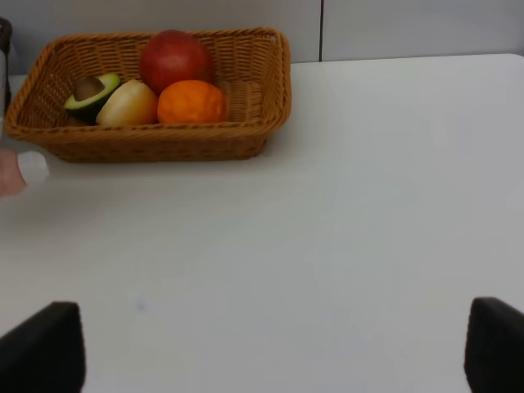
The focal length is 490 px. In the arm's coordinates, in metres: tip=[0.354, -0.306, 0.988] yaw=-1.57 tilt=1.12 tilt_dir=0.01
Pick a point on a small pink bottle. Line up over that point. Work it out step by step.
Small pink bottle: pixel (22, 169)
Going straight down, the gripper lands: below the picture
Error right in the picture ≈ -0.189 m
Error up in the picture ≈ 0.214 m
Picture right, in the arm's axes = (cos(yaw), sin(yaw)) = (cos(-1.57), sin(-1.57)) = (0.001, -1.000)
Picture up, in the arm's axes = (-sin(yaw), cos(yaw)) = (1.000, 0.001)
Move = error right × picture right + error up × picture up = -0.189 × (0.001, -1.000) + 0.214 × (1.000, 0.001) = (0.214, 0.189) m
Goal = tip + move = (0.354, -0.306) + (0.214, 0.189) = (0.568, -0.117) m
Length of the move = √(0.214² + 0.189²) = 0.286 m
Lined up before the move (within 0.02 m)? 0.286 ≥ 0.02, so no
